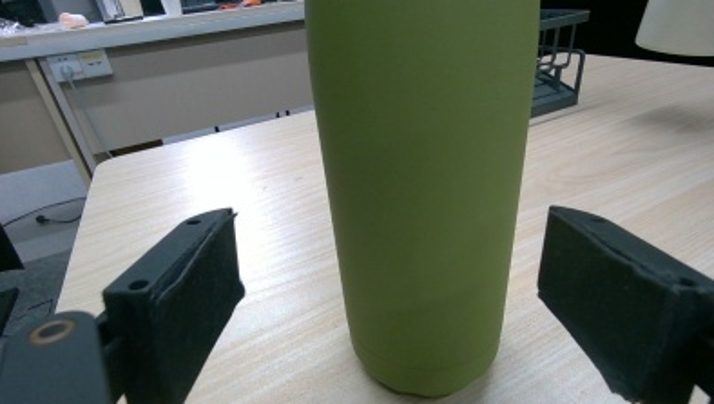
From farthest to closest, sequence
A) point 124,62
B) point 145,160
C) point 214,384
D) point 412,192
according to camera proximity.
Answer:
point 124,62
point 145,160
point 214,384
point 412,192

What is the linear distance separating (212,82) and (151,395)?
64.57 inches

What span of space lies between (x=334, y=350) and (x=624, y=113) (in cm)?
44.4

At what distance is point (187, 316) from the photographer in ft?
0.249

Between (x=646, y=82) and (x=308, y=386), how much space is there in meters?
0.622

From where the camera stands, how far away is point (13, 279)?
4.416ft

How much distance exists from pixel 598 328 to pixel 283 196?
0.298 metres

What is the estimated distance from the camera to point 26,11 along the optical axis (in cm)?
359.0

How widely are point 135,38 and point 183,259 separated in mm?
1569

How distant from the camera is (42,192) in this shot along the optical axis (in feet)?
6.432

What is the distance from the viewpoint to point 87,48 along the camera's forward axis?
1.296 meters

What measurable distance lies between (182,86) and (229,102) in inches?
7.24

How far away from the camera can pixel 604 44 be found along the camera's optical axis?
103.0cm

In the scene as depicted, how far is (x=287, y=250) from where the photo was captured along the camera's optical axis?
279 mm

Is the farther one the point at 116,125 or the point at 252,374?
the point at 116,125

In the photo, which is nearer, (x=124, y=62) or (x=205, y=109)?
(x=124, y=62)

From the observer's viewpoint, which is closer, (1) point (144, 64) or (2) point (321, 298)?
(2) point (321, 298)

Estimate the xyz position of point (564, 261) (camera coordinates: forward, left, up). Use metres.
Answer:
(0.091, -0.048, -0.014)

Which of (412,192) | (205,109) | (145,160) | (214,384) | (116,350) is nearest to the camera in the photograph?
(116,350)

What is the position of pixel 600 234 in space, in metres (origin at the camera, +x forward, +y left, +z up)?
(0.082, -0.051, -0.007)

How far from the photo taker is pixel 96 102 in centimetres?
139.3

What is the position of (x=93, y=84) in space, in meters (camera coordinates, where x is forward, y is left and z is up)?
(1.363, 0.920, 0.411)

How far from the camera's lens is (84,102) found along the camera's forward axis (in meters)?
1.375
